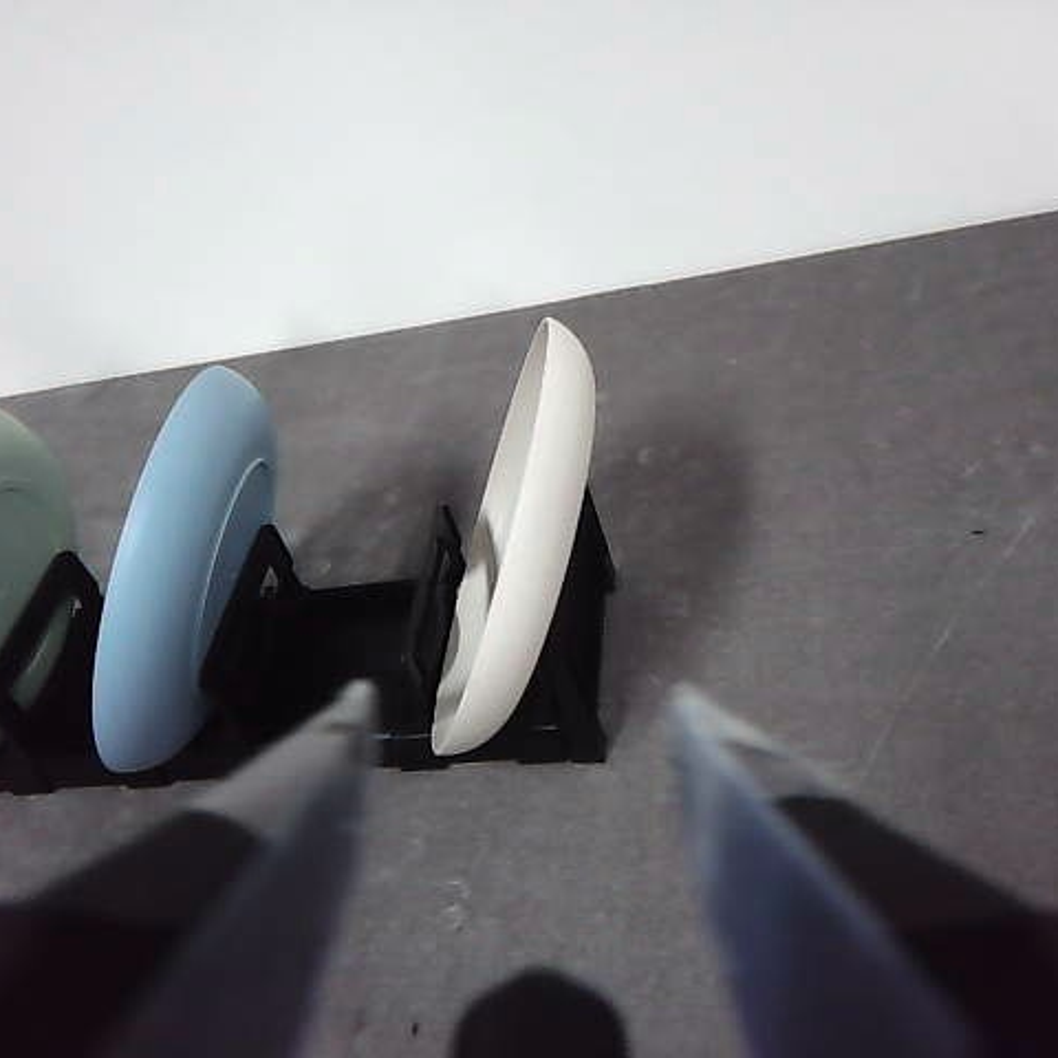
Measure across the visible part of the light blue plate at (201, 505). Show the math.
Actual size: about 18.3 cm
Opposite edges: (116, 771), (242, 381)
Apparent size = sqrt((242 - 116)^2 + (771 - 381)^2) = 410 px
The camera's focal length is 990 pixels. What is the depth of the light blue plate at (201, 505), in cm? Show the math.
Distance = focal length * actual size / apparent size = 990 * 18.3 / 410 = 44.2 cm
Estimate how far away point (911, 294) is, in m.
0.648
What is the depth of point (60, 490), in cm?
57.0
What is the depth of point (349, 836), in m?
0.119
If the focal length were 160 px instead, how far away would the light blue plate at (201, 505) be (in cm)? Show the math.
Distance = focal length * actual size / apparent size = 160 * 18.3 / 410 = 7.1 cm
